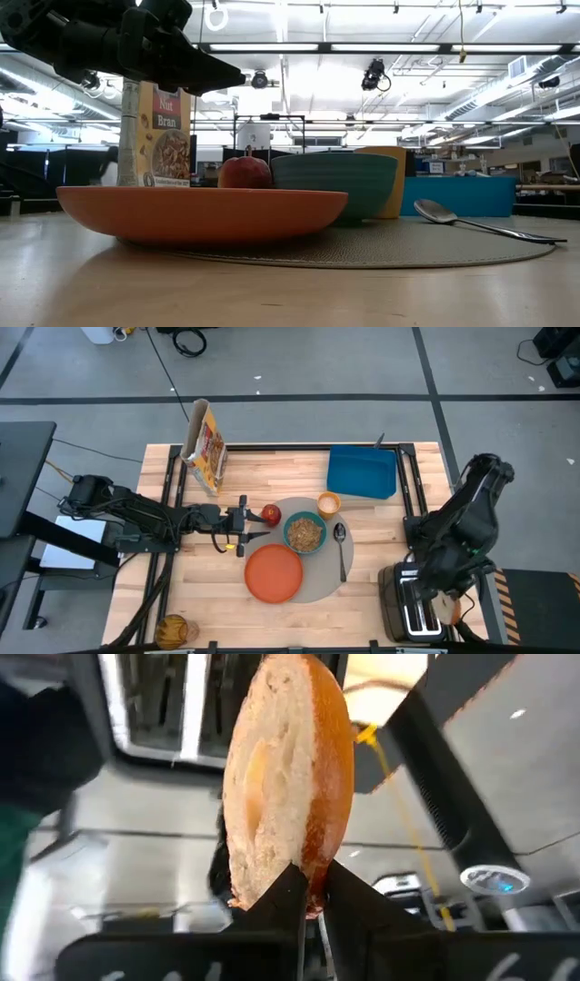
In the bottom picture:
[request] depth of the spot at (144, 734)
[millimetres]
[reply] 180
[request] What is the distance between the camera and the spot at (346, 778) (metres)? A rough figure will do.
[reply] 0.09
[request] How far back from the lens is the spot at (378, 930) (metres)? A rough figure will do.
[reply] 0.06
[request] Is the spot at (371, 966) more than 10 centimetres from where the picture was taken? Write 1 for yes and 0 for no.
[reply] 0
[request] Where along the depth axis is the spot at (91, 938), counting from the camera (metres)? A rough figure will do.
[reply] 0.03
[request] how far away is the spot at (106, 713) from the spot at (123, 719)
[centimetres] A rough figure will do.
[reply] 1
